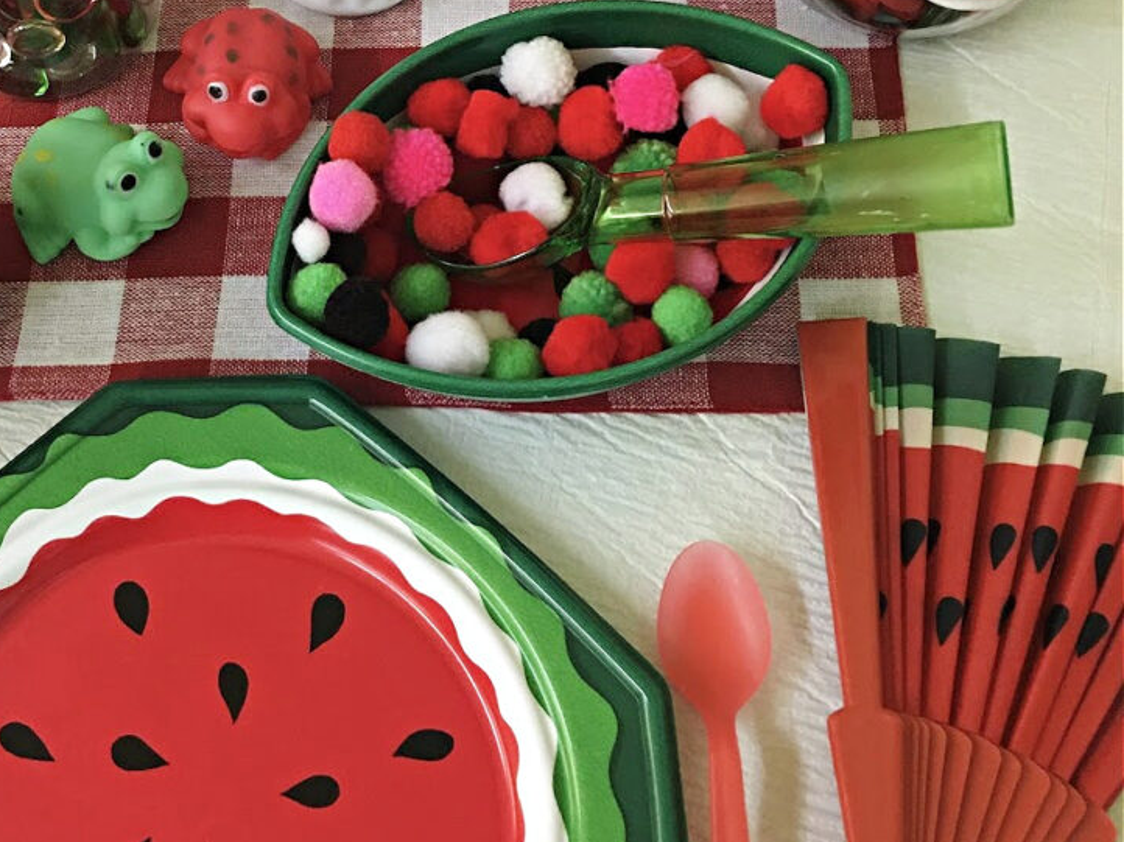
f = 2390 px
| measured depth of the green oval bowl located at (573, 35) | 665mm |
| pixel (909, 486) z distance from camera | 613mm |
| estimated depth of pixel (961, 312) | 653mm |
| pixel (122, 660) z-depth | 609mm |
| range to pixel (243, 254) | 667mm |
